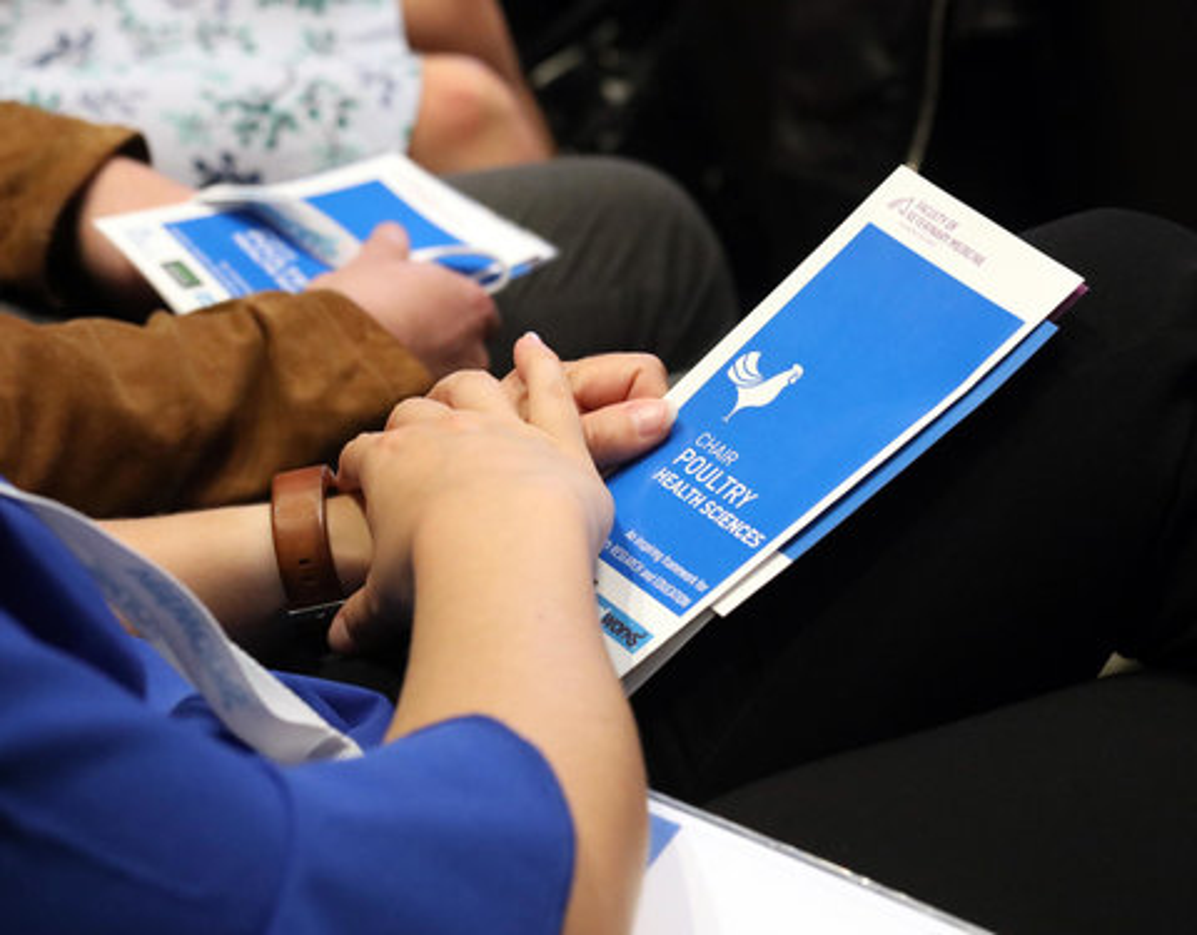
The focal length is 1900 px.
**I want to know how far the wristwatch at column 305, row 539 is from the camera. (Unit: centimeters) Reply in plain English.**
Approximately 68 centimetres.

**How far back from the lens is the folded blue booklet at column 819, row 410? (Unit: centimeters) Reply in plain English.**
66 centimetres or so.

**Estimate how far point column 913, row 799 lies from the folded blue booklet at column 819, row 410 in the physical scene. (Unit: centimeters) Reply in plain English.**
I'd say 14 centimetres.

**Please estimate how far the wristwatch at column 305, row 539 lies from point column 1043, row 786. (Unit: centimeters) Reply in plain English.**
I get 27 centimetres.

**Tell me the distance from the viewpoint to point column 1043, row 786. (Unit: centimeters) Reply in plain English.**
The camera is 62 centimetres from point column 1043, row 786.

